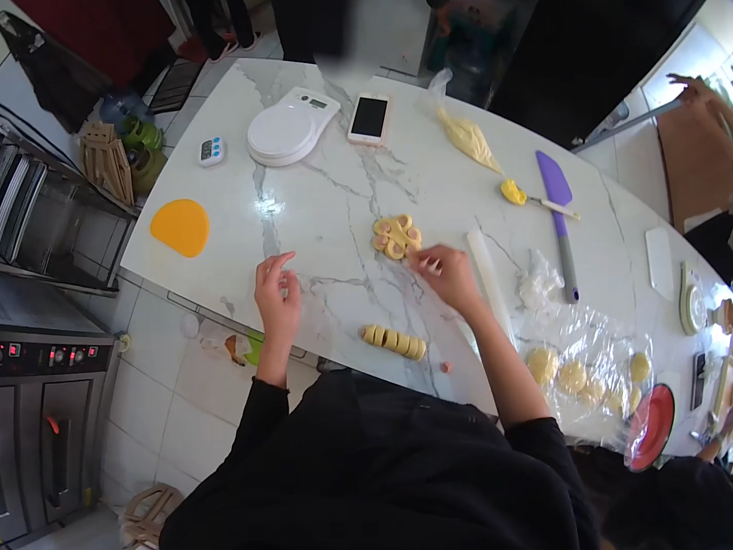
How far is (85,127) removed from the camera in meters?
1.073

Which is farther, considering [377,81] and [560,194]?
[377,81]

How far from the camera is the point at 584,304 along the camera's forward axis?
1.716 ft

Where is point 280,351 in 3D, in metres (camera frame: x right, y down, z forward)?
(-0.116, 0.104, 0.410)

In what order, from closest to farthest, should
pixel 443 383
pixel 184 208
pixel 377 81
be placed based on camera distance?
1. pixel 443 383
2. pixel 184 208
3. pixel 377 81

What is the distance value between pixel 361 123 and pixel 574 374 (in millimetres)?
621

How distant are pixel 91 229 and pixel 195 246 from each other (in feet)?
6.171

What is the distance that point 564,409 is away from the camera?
44.5 centimetres

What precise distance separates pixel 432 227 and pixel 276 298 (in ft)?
0.970

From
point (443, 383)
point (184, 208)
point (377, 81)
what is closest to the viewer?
point (443, 383)

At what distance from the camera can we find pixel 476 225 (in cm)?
54.9

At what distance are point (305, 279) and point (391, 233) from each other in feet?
0.543

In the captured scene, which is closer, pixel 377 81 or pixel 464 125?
pixel 464 125

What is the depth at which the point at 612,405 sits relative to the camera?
443 mm

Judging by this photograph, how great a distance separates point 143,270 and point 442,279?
56.3 cm

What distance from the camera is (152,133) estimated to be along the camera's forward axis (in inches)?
54.11

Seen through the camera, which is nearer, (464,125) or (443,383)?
(443,383)

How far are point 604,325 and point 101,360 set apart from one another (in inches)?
73.19

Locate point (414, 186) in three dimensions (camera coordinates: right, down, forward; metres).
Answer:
(0.088, -0.163, 0.564)

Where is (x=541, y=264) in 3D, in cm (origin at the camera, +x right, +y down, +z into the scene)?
(31.7, -2.3, 51.0)

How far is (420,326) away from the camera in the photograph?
1.683 ft

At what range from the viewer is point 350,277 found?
0.530m

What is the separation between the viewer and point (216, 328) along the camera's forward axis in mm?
1010
